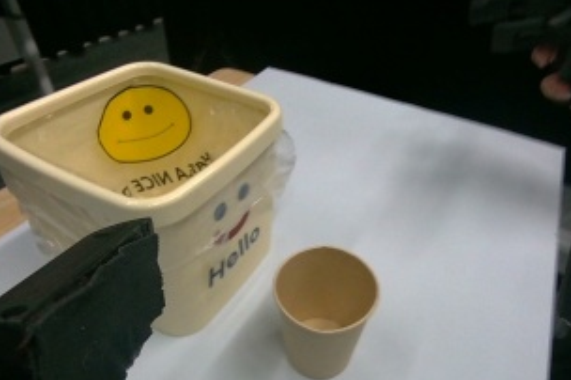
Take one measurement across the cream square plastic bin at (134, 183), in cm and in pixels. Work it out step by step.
Real span ~ 21.1 cm
Edges: (46, 97), (266, 251)
Apparent span = sqrt((266 - 46)**2 + (251 - 97)**2) = 269 px
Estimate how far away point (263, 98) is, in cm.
32.7
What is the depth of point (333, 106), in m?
0.647
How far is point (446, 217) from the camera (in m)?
0.466
